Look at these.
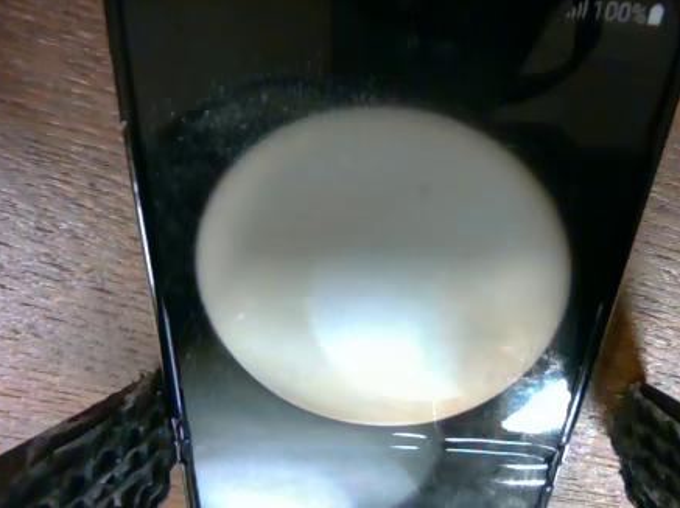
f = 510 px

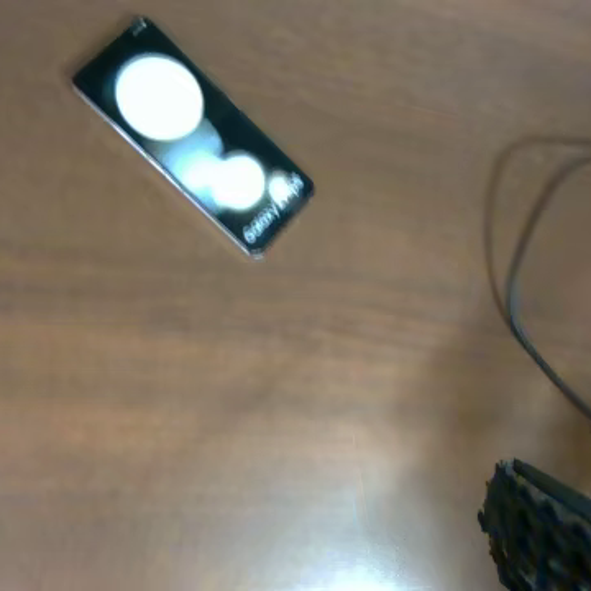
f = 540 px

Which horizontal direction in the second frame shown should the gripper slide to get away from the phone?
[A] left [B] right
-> B
